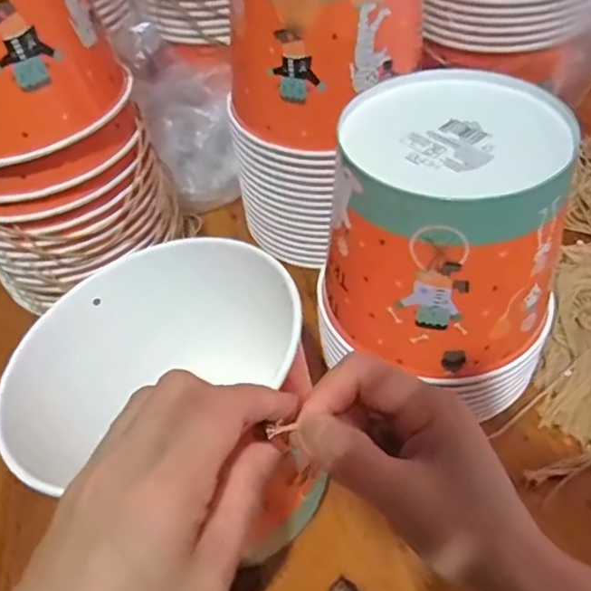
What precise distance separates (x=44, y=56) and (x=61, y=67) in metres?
0.01

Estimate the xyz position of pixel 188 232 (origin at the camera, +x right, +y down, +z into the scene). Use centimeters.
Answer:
(-10.6, -6.3, 58.5)

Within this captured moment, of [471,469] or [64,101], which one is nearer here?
[471,469]

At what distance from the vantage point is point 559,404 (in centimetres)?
41.5

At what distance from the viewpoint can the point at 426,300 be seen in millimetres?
332

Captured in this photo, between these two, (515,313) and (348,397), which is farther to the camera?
(515,313)

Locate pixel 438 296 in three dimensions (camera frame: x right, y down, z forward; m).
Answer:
(0.080, 0.001, 0.328)

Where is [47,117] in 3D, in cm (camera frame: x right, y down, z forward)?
(-16.3, -11.7, 38.6)

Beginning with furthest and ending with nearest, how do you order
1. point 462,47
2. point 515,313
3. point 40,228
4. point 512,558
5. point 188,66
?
point 188,66
point 462,47
point 40,228
point 515,313
point 512,558

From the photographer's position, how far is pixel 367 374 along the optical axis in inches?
9.88

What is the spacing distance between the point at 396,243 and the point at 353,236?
3.1 centimetres

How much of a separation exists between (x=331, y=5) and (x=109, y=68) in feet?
0.53

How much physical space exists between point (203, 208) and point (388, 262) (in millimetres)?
300

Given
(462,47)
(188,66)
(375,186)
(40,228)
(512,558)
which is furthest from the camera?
(188,66)

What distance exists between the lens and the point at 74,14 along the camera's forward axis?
0.39 m

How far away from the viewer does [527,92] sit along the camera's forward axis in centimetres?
35.4

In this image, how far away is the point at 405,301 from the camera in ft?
1.11

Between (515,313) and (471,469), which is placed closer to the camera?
(471,469)

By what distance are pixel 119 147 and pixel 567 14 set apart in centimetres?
38.2

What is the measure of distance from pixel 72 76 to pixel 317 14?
0.541 feet

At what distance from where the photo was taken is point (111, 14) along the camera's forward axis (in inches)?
21.17

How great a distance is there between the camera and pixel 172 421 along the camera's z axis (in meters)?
0.21

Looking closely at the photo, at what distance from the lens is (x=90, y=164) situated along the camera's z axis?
43.6 cm
